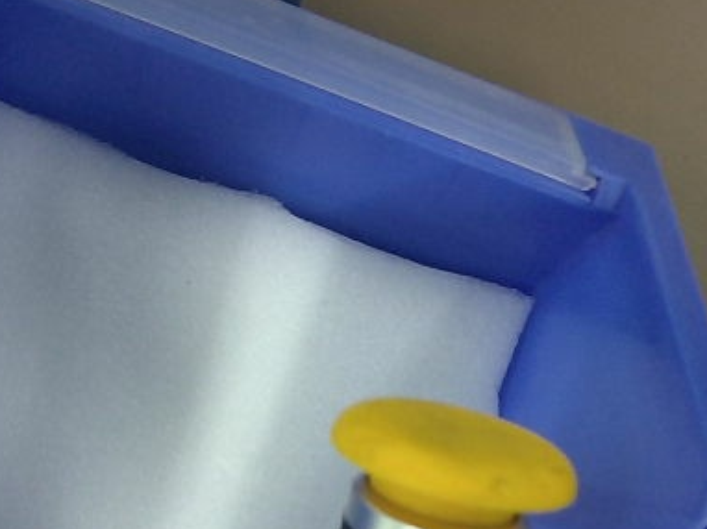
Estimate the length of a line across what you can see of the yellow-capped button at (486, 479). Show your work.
Real span ≈ 3.9 cm
Opposite edges: (332, 437), (570, 502)
Apparent span = √((570 − 332)² + (502 − 437)²) = 247 px
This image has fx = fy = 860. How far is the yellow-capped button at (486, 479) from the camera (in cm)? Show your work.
Distance = focal length × real span ÷ apparent span = 860 × 3.9 ÷ 247 = 13.6 cm
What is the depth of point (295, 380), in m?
0.254
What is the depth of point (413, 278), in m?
0.259
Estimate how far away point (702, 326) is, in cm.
19.0
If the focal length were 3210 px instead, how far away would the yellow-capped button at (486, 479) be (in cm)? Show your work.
Distance = focal length × real span ÷ apparent span = 3210 × 3.9 ÷ 247 = 50.7 cm
